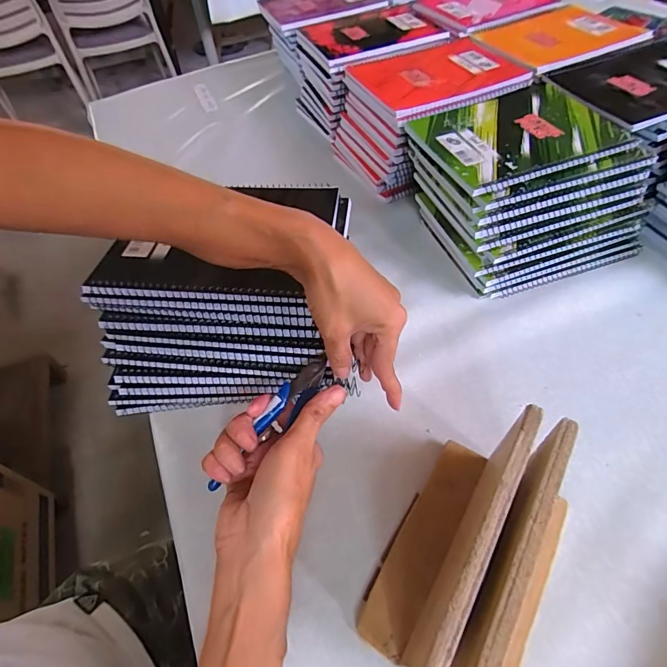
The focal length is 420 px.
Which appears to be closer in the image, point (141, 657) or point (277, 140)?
point (141, 657)

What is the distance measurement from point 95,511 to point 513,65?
143.1 centimetres

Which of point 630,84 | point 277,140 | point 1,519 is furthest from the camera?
point 1,519

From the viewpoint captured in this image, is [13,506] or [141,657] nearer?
[141,657]

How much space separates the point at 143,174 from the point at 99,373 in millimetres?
1373

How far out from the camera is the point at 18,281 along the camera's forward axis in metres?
1.765

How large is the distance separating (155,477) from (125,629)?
0.903 meters

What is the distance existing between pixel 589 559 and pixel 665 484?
0.311 ft

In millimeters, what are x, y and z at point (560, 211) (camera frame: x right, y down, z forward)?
(233, -125, 426)

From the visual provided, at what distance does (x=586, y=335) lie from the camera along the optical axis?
421 mm

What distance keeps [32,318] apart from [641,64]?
1.975 m

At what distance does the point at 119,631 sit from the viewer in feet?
1.408

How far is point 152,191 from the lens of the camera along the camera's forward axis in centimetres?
24.0

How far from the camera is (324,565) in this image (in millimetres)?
311

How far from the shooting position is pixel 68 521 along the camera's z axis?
3.858ft

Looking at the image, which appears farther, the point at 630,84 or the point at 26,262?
the point at 26,262

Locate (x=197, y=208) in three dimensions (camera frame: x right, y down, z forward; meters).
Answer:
(-0.082, -0.075, 0.249)

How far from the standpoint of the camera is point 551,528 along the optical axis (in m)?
0.309

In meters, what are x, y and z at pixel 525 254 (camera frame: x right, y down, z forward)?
(0.200, -0.082, 0.432)

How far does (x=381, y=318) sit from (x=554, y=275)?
282 millimetres

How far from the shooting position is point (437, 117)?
0.490 meters

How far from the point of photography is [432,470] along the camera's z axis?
13.56 inches

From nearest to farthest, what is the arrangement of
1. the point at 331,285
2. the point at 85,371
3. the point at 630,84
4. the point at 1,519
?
the point at 331,285
the point at 630,84
the point at 1,519
the point at 85,371
